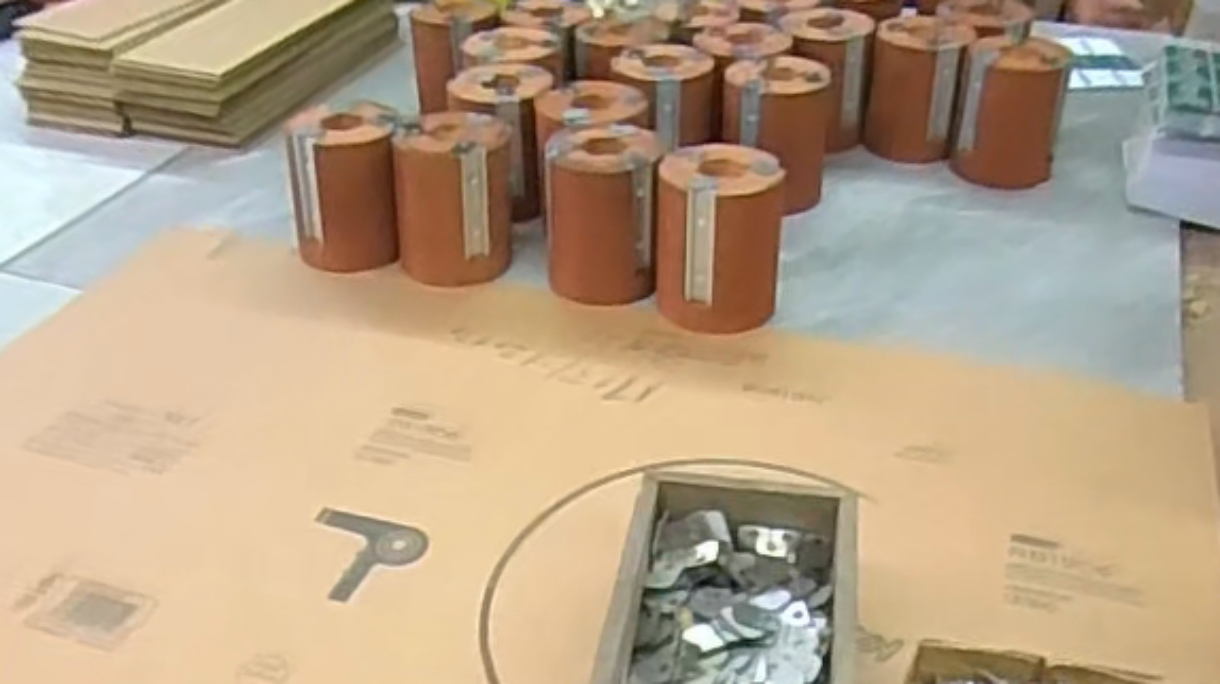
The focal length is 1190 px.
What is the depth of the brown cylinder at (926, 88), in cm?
99.2
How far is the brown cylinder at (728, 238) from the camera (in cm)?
77.2
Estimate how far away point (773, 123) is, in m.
0.874
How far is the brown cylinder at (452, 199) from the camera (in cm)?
81.7
